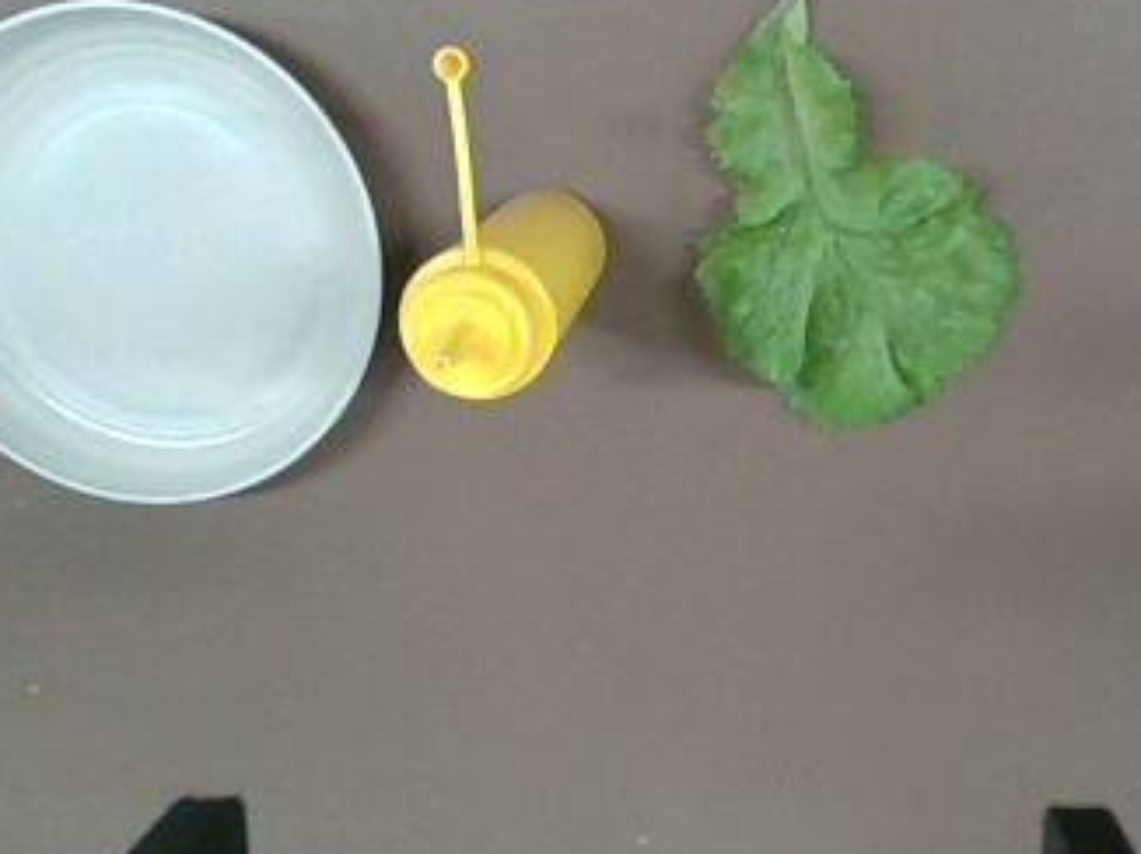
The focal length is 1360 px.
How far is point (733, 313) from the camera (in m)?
0.524
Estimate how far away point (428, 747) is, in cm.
60.2
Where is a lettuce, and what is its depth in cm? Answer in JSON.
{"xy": [841, 243], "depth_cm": 52.8}
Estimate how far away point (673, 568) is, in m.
0.578
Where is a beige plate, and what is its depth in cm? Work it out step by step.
Pixel: (131, 250)
Edges: (131, 1), (131, 502)
Size in pixels = 502 - 1 = 501 px
True size ~ 20.1 cm
Depth = focal length * true size / size in pixels = 1360 * 20.1 / 501 = 54.6 cm
